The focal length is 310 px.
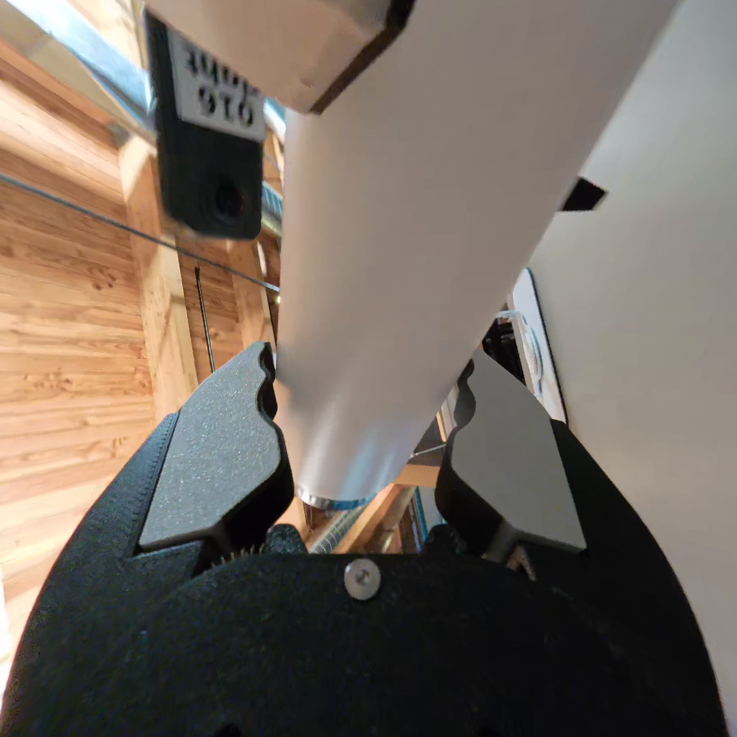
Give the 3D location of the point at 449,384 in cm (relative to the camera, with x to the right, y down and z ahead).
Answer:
(2.7, 0.5, 10.3)

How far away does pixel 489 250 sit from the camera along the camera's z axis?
0.068 m

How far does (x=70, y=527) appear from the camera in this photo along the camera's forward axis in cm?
199.7

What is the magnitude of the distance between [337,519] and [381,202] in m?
4.192

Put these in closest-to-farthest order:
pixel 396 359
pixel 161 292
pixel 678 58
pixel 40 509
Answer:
pixel 396 359, pixel 678 58, pixel 40 509, pixel 161 292

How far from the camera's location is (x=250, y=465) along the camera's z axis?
0.073 meters

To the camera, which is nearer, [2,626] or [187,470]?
[187,470]

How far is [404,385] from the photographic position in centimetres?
9.4

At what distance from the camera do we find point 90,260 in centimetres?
245.4

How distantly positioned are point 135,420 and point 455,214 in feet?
10.390

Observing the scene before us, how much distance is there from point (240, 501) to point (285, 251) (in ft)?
0.199

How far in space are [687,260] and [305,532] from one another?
4.360 metres

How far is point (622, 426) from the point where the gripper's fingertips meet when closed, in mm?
219

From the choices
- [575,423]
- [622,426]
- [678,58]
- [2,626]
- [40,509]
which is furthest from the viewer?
[40,509]

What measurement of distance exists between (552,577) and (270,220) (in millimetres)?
4195

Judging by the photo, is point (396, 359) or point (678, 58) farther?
point (678, 58)

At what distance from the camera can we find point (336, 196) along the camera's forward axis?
6.2 cm

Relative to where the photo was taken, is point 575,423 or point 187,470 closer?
point 187,470

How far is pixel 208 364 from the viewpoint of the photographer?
3.337 meters

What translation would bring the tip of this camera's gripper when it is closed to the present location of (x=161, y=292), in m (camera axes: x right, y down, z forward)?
(-1.797, -0.647, 2.536)

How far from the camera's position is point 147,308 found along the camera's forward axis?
2.737 metres

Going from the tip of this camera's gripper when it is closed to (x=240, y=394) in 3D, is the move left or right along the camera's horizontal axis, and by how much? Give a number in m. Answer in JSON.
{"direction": "left", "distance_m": 0.039}

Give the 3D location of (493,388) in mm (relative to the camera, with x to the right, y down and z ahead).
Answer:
(40, 6, 98)

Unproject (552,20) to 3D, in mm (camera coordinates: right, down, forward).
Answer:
(26, -50, 44)

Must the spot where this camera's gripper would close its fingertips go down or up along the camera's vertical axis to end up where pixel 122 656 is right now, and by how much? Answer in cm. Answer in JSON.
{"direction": "down", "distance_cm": 4.9}

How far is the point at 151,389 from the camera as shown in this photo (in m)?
2.710

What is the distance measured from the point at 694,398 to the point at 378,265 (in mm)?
176
